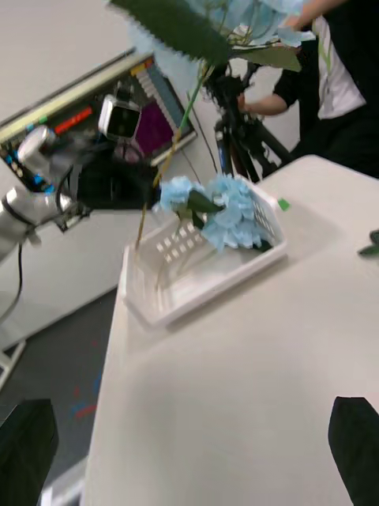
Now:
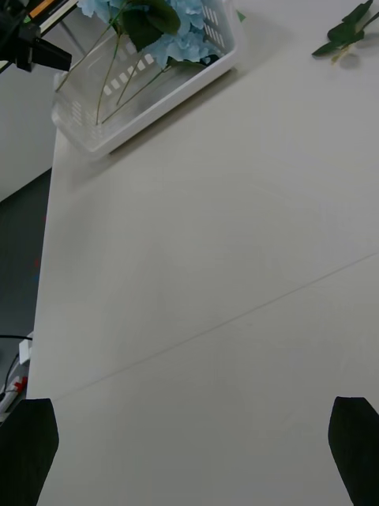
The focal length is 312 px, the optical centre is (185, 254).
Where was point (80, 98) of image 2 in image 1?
[144, 266]
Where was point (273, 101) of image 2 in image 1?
[325, 296]
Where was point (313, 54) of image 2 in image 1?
[359, 253]
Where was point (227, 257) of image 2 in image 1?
[292, 485]
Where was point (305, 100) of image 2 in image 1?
[357, 301]
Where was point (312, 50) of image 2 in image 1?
[356, 249]
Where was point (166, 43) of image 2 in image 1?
[223, 232]
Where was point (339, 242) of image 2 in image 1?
out of view
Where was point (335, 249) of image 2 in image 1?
out of view
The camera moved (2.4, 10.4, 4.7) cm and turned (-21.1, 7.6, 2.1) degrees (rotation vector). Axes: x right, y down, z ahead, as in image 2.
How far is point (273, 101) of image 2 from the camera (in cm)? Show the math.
Same point in image 1: (325, 296)
Lens distortion: small
Without the rotation = (325, 296) rotated by (21.1, -7.6, -2.1) degrees = (279, 176)
Disparity in y = 176 - 101 = 75 px
Pixels from centre = 176 - 254 = -78 px
Depth = (focal length · move down - pixels from centre · move ahead) / disparity = (312 · 10.4 - (-78) · 4.7) / 75 = (3244.8 - (-366.6)) / 75 = 3611.4 / 75 = 48.2 cm
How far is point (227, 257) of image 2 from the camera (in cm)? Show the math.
Same point in image 1: (292, 485)
Lens distortion: too large to triangulate
Depth ≈ 36.4 cm
